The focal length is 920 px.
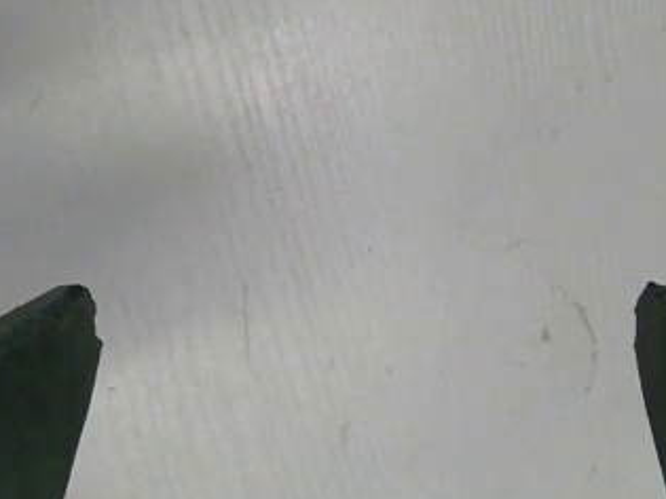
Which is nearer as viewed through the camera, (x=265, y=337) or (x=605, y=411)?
(x=265, y=337)

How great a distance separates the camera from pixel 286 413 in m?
0.285

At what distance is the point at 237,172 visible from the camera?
0.857 feet

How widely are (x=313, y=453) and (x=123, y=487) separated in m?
0.058

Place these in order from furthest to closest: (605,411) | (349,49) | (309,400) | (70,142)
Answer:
(605,411) → (309,400) → (349,49) → (70,142)

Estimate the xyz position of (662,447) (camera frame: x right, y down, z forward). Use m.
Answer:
(0.049, 0.029, 0.136)

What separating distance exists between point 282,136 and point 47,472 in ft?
0.492

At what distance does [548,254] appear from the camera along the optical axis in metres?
0.306

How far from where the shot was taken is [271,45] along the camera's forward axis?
25.6cm

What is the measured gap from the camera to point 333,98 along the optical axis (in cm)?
26.6

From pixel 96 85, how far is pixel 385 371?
0.410 ft

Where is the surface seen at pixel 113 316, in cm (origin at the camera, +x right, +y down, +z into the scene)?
(-6.0, 1.8, 25.8)

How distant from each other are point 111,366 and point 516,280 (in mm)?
132

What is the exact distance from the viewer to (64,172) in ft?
0.802

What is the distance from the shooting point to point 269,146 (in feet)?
0.862

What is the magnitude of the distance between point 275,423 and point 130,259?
0.070 meters

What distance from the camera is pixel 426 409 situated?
30.3 cm

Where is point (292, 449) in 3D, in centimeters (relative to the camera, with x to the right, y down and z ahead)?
(-1.2, 6.1, 28.9)

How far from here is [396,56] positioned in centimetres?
27.0

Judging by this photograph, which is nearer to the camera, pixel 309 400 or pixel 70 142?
pixel 70 142

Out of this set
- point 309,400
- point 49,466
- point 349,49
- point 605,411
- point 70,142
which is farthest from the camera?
point 605,411

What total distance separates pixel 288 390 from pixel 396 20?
116mm
